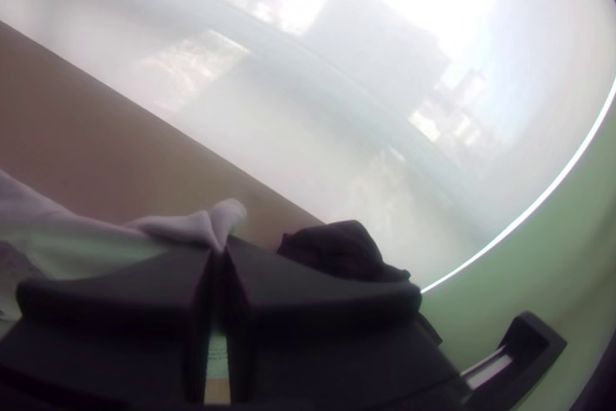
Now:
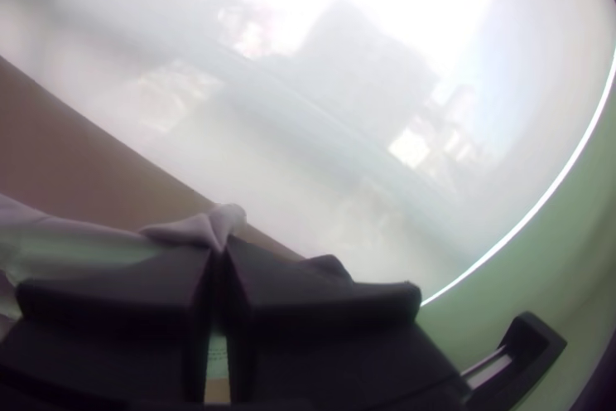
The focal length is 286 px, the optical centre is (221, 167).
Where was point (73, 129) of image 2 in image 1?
[84, 91]
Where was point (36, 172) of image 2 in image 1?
[45, 133]
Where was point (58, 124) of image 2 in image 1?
[68, 86]
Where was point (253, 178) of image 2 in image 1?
[272, 142]
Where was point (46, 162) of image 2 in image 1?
[56, 123]
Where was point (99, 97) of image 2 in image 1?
[111, 62]
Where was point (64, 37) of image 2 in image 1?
[75, 4]
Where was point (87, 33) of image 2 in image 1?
out of view
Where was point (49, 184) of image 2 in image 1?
[58, 144]
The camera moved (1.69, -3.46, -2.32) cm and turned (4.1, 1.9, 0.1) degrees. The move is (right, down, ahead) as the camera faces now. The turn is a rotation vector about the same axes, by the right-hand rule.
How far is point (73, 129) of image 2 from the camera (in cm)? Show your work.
In image 1: (84, 91)
Lens distortion: too large to triangulate
Depth by eye ~ 50.0 cm
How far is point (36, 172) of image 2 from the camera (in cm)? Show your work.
In image 1: (45, 133)
Lens distortion: too large to triangulate
Depth by eye ~ 39.6 cm
